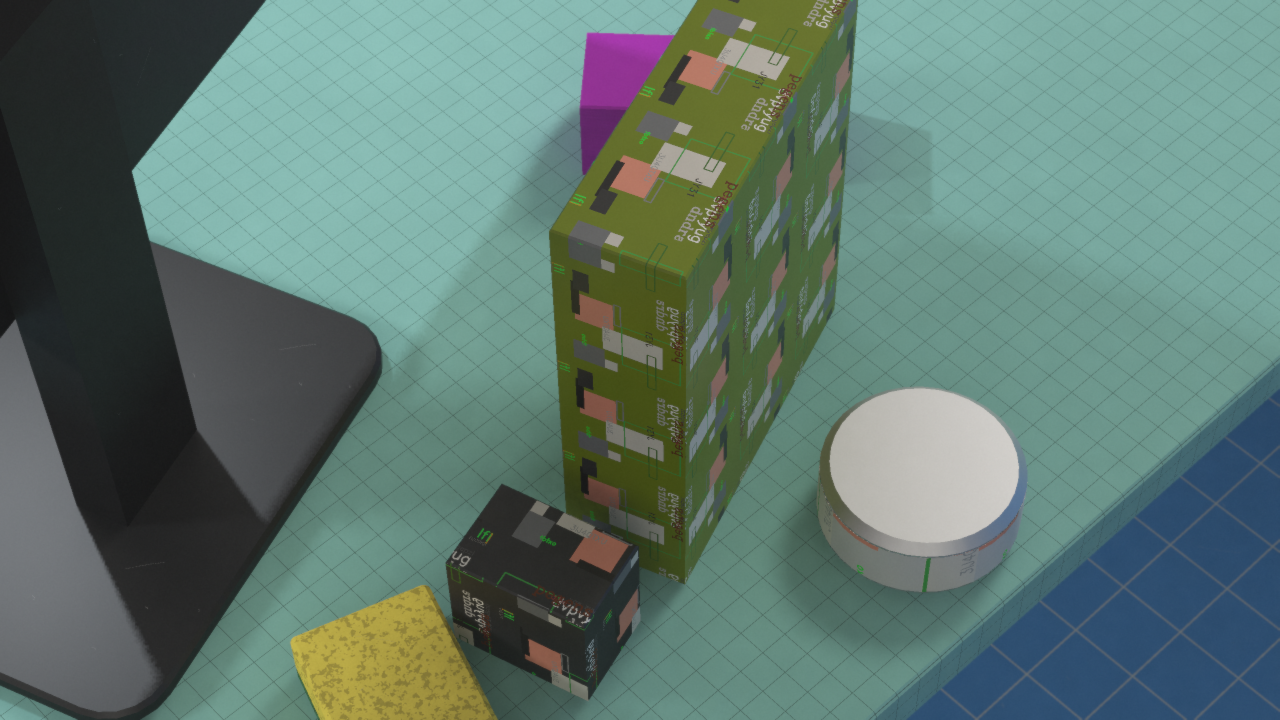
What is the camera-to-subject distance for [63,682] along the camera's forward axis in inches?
40.35

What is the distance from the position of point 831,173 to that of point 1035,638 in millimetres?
1088

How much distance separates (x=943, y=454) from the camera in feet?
3.466

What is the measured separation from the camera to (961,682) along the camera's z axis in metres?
2.047

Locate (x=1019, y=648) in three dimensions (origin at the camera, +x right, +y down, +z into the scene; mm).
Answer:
(303, 231, 2066)

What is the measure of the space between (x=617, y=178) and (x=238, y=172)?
12.77 inches

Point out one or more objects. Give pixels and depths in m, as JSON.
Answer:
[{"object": "can", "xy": [921, 489], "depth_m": 1.046}]

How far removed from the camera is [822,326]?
1.136 m

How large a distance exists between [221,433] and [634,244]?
0.872 ft

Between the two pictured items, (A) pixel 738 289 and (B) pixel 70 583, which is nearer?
(A) pixel 738 289

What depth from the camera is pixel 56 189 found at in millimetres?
921

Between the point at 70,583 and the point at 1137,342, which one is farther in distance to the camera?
the point at 1137,342

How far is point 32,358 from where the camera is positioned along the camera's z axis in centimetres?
99.4

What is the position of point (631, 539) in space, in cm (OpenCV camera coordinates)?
(-0.3, 7.3, 105.2)

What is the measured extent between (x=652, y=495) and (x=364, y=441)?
15.2 centimetres

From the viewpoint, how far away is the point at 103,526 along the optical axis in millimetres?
1070

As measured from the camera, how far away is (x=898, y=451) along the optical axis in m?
1.058

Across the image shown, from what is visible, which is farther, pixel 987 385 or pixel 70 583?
pixel 987 385
